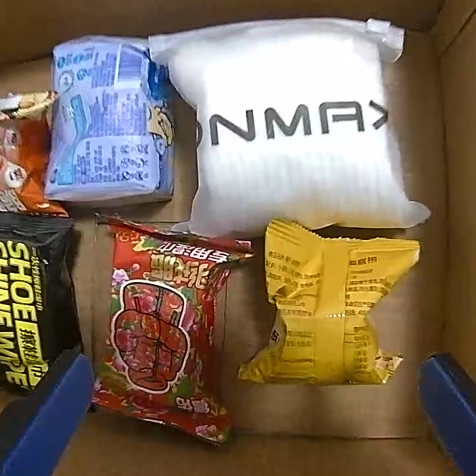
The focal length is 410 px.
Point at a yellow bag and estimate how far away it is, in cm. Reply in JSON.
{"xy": [331, 313], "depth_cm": 18.1}
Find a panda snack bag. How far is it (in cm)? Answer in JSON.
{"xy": [2, 156], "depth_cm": 19.3}
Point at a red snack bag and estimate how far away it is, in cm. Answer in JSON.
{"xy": [167, 327], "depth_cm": 20.6}
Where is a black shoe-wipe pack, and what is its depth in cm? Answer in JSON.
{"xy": [19, 307], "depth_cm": 20.9}
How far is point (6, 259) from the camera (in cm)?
20.7
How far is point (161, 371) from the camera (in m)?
0.21
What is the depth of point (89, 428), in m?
0.21
